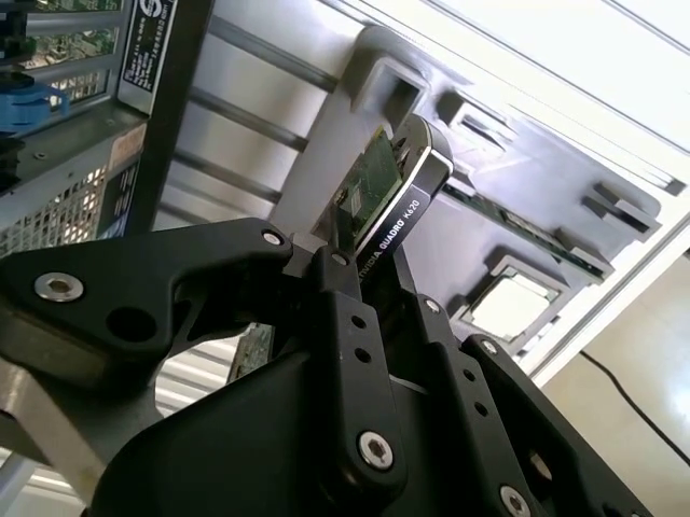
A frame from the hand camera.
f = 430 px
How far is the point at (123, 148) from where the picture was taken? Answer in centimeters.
Approximately 21.4 cm
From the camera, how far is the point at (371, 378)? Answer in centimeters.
Approximately 7.6 cm
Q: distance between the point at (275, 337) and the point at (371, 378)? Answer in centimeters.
Approximately 3.9 cm
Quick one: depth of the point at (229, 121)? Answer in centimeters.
Approximately 25.1 cm
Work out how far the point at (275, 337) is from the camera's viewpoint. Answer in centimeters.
Approximately 10.8 cm
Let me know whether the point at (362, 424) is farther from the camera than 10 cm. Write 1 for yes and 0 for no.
0
